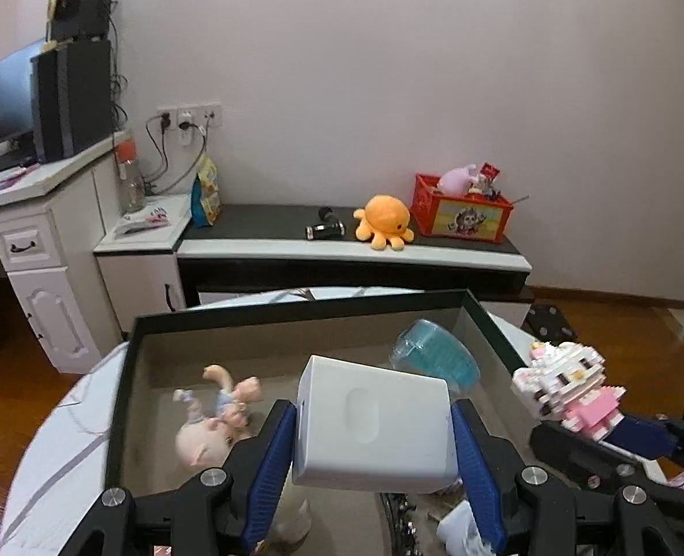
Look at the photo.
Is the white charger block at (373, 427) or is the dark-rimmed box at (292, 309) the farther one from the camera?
The dark-rimmed box
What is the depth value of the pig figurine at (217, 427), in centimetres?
About 18.6cm
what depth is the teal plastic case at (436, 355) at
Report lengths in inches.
About 9.5in
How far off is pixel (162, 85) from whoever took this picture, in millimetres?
About 1022mm
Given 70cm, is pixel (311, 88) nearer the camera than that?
No
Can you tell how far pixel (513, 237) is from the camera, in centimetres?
About 149.4cm
